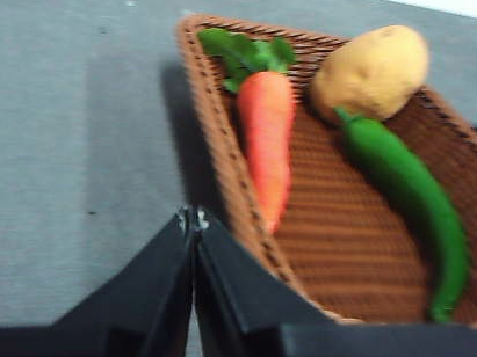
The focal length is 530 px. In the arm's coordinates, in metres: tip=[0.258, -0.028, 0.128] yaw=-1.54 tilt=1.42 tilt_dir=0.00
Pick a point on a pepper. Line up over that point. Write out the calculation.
Pepper: at (411, 194)
Spot straight below the gripper: below the image
Error right in the image ≈ 0.158 m
Error up in the image ≈ 0.160 m
Image right, in the arm's axes = (cos(yaw), sin(yaw)) = (cos(-1.54), sin(-1.54)) = (0.031, -1.000)
Image up, in the arm's axes = (-sin(yaw), cos(yaw)) = (1.000, 0.031)
Move = error right × image right + error up × image up = 0.158 × (0.031, -1.000) + 0.160 × (1.000, 0.031) = (0.165, -0.153) m
New position = tip + move = (0.258, -0.028) + (0.165, -0.153) = (0.423, -0.181) m
Distance to move = √(0.165² + (-0.153)²) = 0.225 m
Lined up before the move (within 0.02 m)? 0.225 ≥ 0.02, so no
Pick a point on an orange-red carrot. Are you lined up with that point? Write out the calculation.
Orange-red carrot: at (266, 136)
Spot straight below the gripper: below the image
Error right in the image ≈ 0.062 m
Error up in the image ≈ 0.174 m
Image right, in the arm's axes = (cos(yaw), sin(yaw)) = (cos(-1.54), sin(-1.54)) = (0.031, -1.000)
Image up, in the arm's axes = (-sin(yaw), cos(yaw)) = (1.000, 0.031)
Move = error right × image right + error up × image up = 0.062 × (0.031, -1.000) + 0.174 × (1.000, 0.031) = (0.176, -0.057) m
New position = tip + move = (0.258, -0.028) + (0.176, -0.057) = (0.434, -0.085) m
Distance to move = √(0.176² + (-0.057)²) = 0.185 m
Lined up (within 0.02 m)? 0.185 ≥ 0.02, so no
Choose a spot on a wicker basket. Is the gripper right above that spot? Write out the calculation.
Wicker basket: at (214, 141)
Spot straight below the gripper: below the image
Error right in the image ≈ 0.023 m
Error up in the image ≈ 0.127 m
Image right, in the arm's axes = (cos(yaw), sin(yaw)) = (cos(-1.54), sin(-1.54)) = (0.031, -1.000)
Image up, in the arm's axes = (-sin(yaw), cos(yaw)) = (1.000, 0.031)
Move = error right × image right + error up × image up = 0.023 × (0.031, -1.000) + 0.127 × (1.000, 0.031) = (0.128, -0.019) m
New position = tip + move = (0.258, -0.028) + (0.128, -0.019) = (0.386, -0.047) m
Distance to move = √(0.128² + (-0.019)²) = 0.129 m
Lined up (within 0.02 m)? 0.129 ≥ 0.02, so no
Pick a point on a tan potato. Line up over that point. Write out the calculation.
Tan potato: at (370, 72)
Spot straight below the gripper: below the image
Error right in the image ≈ 0.139 m
Error up in the image ≈ 0.242 m
Image right, in the arm's axes = (cos(yaw), sin(yaw)) = (cos(-1.54), sin(-1.54)) = (0.031, -1.000)
Image up, in the arm's axes = (-sin(yaw), cos(yaw)) = (1.000, 0.031)
Move = error right × image right + error up × image up = 0.139 × (0.031, -1.000) + 0.242 × (1.000, 0.031) = (0.246, -0.131) m
New position = tip + move = (0.258, -0.028) + (0.246, -0.131) = (0.504, -0.159) m
Distance to move = √(0.246² + (-0.131)²) = 0.279 m
Lined up before the move (within 0.02 m)? 0.279 ≥ 0.02, so no
